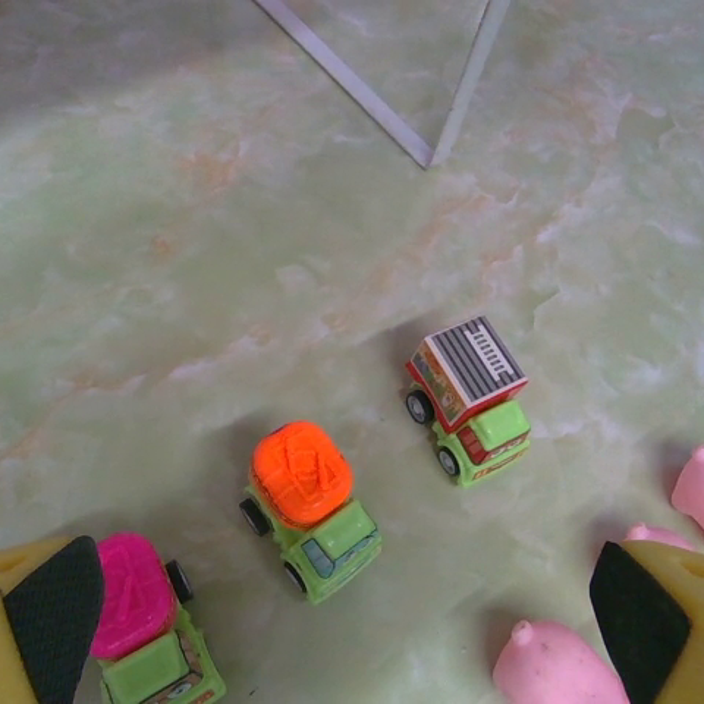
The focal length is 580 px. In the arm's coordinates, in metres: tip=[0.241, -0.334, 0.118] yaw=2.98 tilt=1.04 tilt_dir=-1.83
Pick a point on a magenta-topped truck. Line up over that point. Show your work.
Magenta-topped truck: pixel (145, 624)
Where the gripper would land: (297, 604)
Offset right in the picture ≈ -0.041 m
Offset up in the picture ≈ -0.010 m
Picture right, in the arm's axes = (cos(yaw), sin(yaw)) = (cos(2.98), sin(2.98)) = (-0.987, 0.161)
Picture up, in the arm's axes = (-sin(yaw), cos(yaw)) = (-0.161, -0.987)
Move = offset right · picture right + offset up · picture up = -0.041 · (-0.987, 0.161) + (-0.010) · (-0.161, -0.987) = (0.042, 0.003) m
New position = tip + move = (0.241, -0.334) + (0.042, 0.003) = (0.283, -0.331) m
Length of the move = √(0.042² + 0.003²) = 0.042 m
Lined up to begin with (within 0.02 m)? 0.042 ≥ 0.02, so no
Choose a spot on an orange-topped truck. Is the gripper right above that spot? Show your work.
Orange-topped truck: pixel (308, 506)
Where the gripper would land: (297, 604)
Offset right in the picture ≈ -0.001 m
Offset up in the picture ≈ 0.022 m
Picture right, in the arm's axes = (cos(yaw), sin(yaw)) = (cos(2.98), sin(2.98)) = (-0.987, 0.161)
Picture up, in the arm's axes = (-sin(yaw), cos(yaw)) = (-0.161, -0.987)
Move = offset right · picture right + offset up · picture up = -0.001 · (-0.987, 0.161) + 0.022 · (-0.161, -0.987) = (-0.003, -0.022) m
New position = tip + move = (0.241, -0.334) + (-0.003, -0.022) = (0.238, -0.356) m
Length of the move = √((-0.003)² + (-0.022)²) = 0.022 m
Lined up (within 0.02 m)? 0.022 ≥ 0.02, so no
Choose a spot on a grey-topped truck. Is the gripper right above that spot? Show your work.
Grey-topped truck: pixel (468, 395)
Where the gripper would land: (297, 604)
Offset right in the picture ≈ 0.049 m
Offset up in the picture ≈ 0.061 m
Picture right, in the arm's axes = (cos(yaw), sin(yaw)) = (cos(2.98), sin(2.98)) = (-0.987, 0.161)
Picture up, in the arm's axes = (-sin(yaw), cos(yaw)) = (-0.161, -0.987)
Move = offset right · picture right + offset up · picture up = 0.049 · (-0.987, 0.161) + 0.061 · (-0.161, -0.987) = (-0.058, -0.052) m
New position = tip + move = (0.241, -0.334) + (-0.058, -0.052) = (0.183, -0.386) m
Length of the move = √((-0.058)² + (-0.052)²) = 0.078 m
Lined up (within 0.02 m)? 0.078 ≥ 0.02, so no
